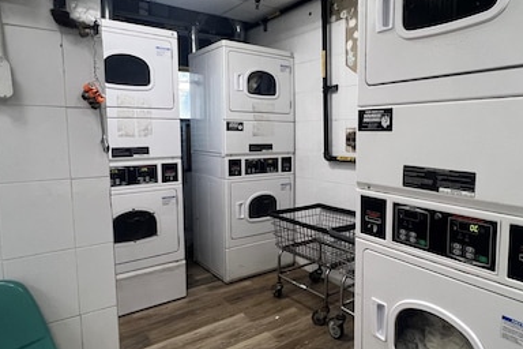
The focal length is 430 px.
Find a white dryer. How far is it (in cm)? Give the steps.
Position in the image: (147, 233)
Opposite edges: (147, 307), (149, 161)
Size in the image = sqrt((149 - 147)**2 + (307 - 161)**2) = 146 px
Physical size ~ 93.3 cm
Distance from the camera = focal length * physical size / size in the image = 430 * 93.3 / 146 = 274.8 cm
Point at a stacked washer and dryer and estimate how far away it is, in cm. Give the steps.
Position in the image: (143, 164)
Opposite edges: (138, 25), (151, 306)
Size in the image = sqrt((151 - 138)**2 + (306 - 25)**2) = 281 px
Physical size ~ 177.3 cm
Distance from the camera = focal length * physical size / size in the image = 430 * 177.3 / 281 = 271.3 cm
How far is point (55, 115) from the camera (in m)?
1.516
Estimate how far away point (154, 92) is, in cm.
269.5
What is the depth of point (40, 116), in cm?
149.4
